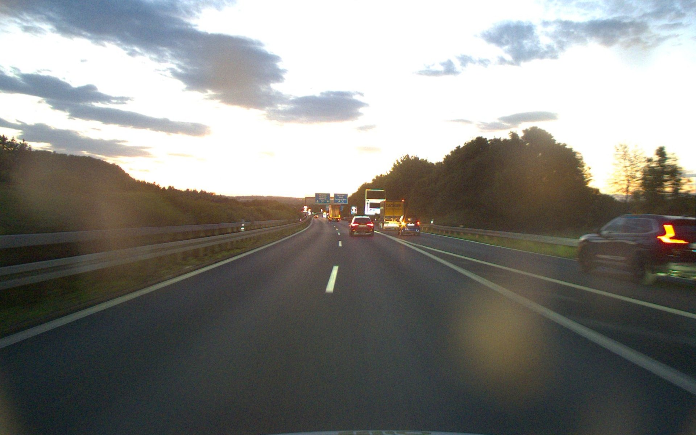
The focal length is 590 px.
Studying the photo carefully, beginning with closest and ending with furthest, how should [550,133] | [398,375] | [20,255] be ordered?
[398,375] < [20,255] < [550,133]

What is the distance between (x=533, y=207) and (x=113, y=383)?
2614 inches

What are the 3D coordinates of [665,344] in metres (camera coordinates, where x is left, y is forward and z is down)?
(-3.79, 7.11, 1.52)

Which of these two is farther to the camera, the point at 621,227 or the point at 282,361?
the point at 621,227

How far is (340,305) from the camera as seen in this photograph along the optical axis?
1011cm

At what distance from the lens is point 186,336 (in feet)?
24.5

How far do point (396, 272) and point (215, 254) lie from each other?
9423 mm

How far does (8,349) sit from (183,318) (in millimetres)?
2493

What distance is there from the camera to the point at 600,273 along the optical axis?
54.7 ft

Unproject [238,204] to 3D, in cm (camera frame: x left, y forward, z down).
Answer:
(694, 3529, -54)

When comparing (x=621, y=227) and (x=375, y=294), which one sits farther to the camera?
(x=621, y=227)

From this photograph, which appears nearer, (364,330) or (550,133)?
(364,330)

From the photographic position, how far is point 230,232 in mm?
26478

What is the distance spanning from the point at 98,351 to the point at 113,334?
102 cm

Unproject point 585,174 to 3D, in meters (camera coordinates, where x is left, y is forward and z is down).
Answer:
(-30.88, 78.00, -4.95)

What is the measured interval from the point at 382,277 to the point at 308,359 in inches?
333

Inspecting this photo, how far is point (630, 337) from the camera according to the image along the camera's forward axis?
7410 mm

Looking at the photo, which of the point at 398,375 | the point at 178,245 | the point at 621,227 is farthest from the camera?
the point at 178,245

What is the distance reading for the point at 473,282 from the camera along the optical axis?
13.6m

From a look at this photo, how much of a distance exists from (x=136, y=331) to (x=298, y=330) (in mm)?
2132

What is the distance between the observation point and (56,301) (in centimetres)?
1020

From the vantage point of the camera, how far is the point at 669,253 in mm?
13212

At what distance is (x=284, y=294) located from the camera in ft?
37.8
